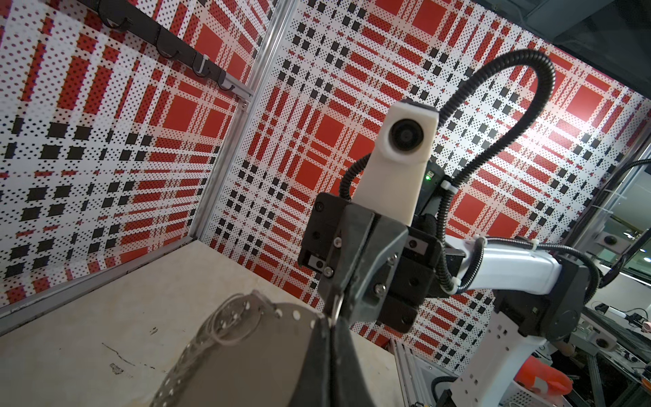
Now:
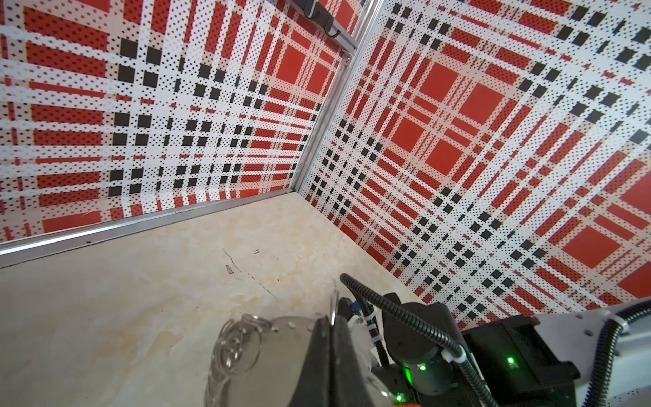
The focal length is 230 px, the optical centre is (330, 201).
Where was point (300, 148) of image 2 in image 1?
[199, 192]
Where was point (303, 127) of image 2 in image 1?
[200, 171]
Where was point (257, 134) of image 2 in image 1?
[141, 187]
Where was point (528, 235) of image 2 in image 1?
hidden
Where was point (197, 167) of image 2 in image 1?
[49, 242]
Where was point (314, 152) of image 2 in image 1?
[216, 194]
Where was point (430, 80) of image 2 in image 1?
[322, 128]
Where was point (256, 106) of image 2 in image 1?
[138, 158]
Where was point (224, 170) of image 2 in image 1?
[94, 236]
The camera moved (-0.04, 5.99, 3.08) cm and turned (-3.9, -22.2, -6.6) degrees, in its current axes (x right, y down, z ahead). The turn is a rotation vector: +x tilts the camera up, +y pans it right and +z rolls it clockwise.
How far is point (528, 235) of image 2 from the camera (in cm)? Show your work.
Same point in image 1: hidden, so can't triangulate
Depth by eye ≈ 56.4 cm
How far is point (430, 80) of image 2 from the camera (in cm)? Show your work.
Same point in image 1: (322, 128)
Lens distortion: small, but non-square pixels can throw off triangulation
Depth by eye ≈ 60.6 cm
